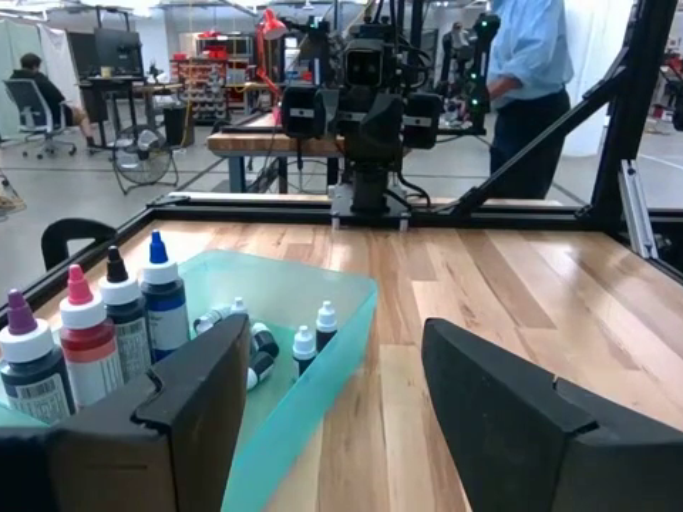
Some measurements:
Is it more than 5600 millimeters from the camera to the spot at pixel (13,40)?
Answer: no
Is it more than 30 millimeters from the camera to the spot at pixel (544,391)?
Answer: yes
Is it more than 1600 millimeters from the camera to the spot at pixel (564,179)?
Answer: yes
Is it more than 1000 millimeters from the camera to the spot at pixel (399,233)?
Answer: no
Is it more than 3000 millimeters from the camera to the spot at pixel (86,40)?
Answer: yes
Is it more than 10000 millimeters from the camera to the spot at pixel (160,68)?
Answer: no
